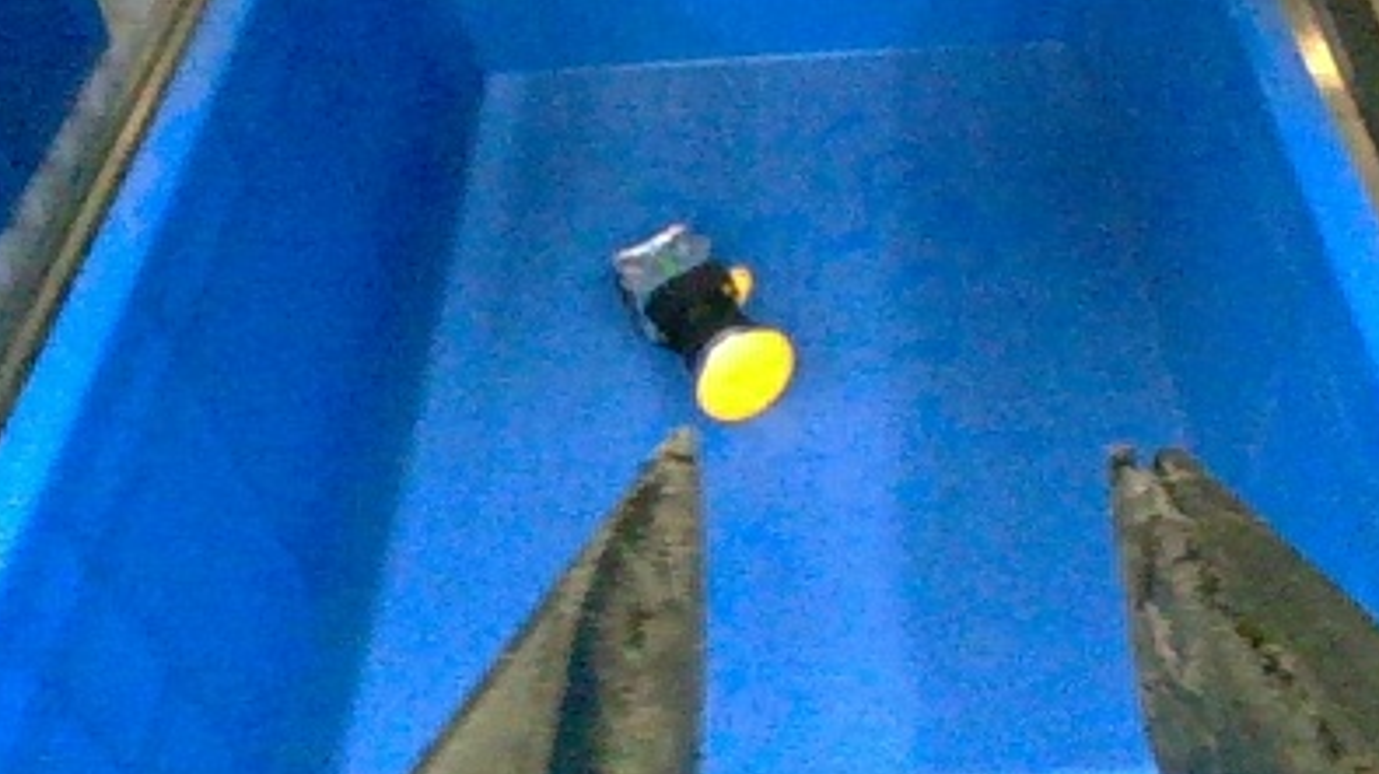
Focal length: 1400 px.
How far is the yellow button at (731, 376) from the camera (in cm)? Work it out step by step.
Actual size ≈ 3.4 cm
Opposite edges: (698, 376), (789, 376)
Size in pixels = 789 − 698 = 91 px
Distance = focal length × actual size / size in pixels = 1400 × 3.4 / 91 = 52.3 cm
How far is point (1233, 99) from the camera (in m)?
0.413
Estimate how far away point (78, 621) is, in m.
0.330
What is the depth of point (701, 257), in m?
0.556
